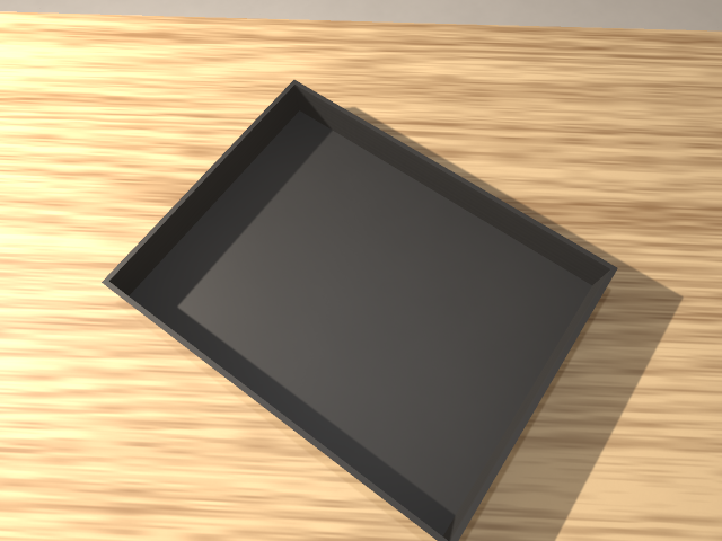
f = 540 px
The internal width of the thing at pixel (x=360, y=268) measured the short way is 15.1 cm.
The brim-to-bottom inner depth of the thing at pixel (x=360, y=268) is 2.4 cm.
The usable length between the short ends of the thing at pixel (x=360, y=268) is 20.2 cm.
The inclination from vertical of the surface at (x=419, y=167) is 0 degrees.
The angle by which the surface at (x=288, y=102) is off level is 89 degrees.
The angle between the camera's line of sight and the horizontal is 68 degrees.
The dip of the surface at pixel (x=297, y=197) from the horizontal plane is 0 degrees.
